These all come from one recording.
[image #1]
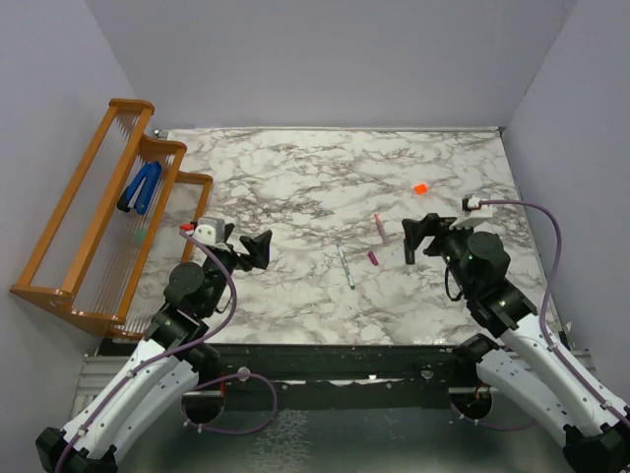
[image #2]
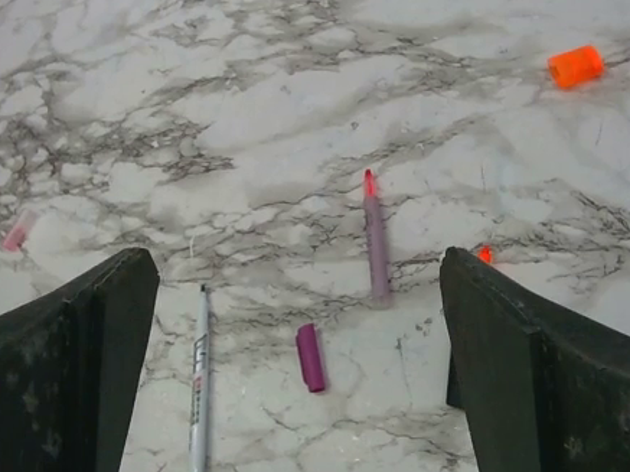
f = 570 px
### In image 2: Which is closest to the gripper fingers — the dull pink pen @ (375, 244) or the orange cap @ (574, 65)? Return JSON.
{"answer": "dull pink pen"}

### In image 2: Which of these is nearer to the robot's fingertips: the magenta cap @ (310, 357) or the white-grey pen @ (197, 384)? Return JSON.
{"answer": "magenta cap"}

